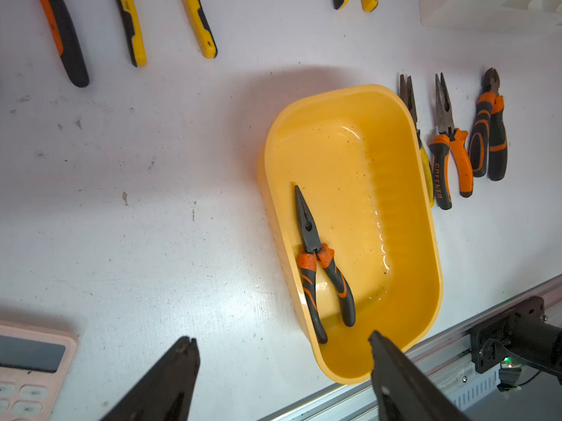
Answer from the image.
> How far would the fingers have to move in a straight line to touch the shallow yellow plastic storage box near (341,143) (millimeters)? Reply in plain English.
Distance from the fingertips to the shallow yellow plastic storage box: 232 millimeters.
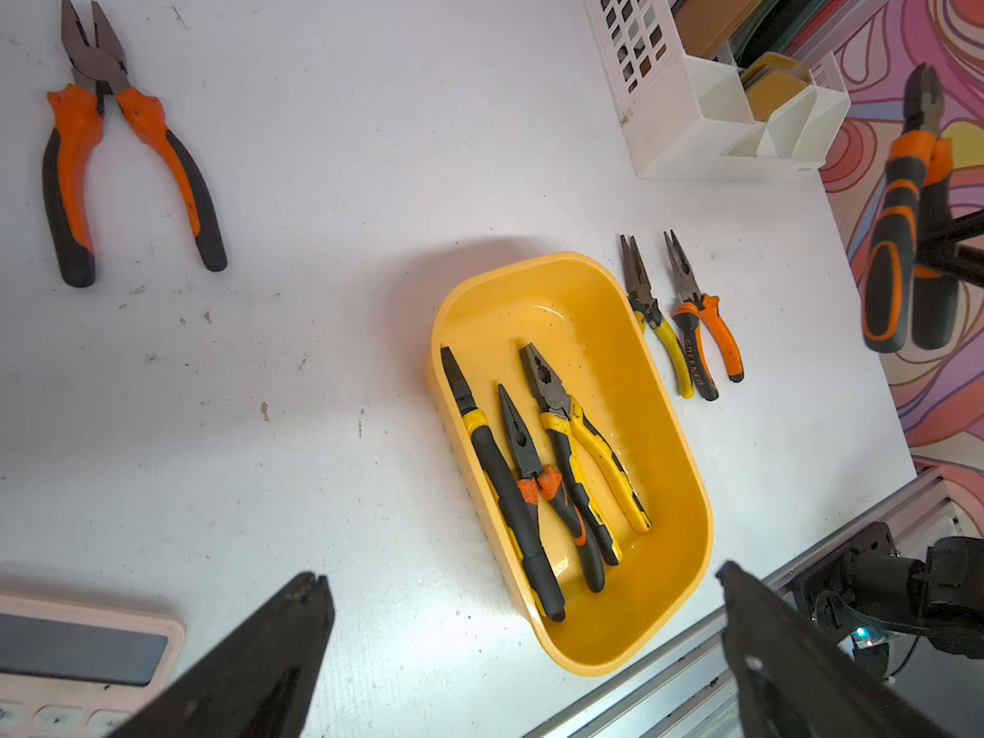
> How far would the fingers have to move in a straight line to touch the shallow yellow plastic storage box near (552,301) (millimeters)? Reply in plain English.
Distance from the fingertips to the shallow yellow plastic storage box: 275 millimeters.
